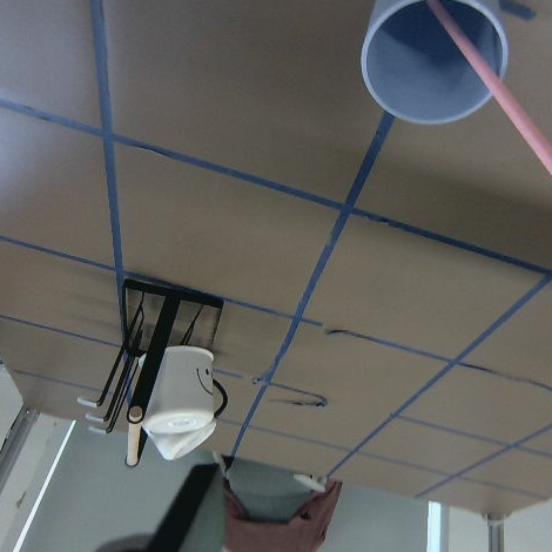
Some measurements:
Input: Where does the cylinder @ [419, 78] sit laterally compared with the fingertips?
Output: Right 3.3cm.
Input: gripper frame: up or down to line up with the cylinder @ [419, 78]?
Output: Up.
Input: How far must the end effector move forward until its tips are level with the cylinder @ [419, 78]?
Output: 19.5cm.
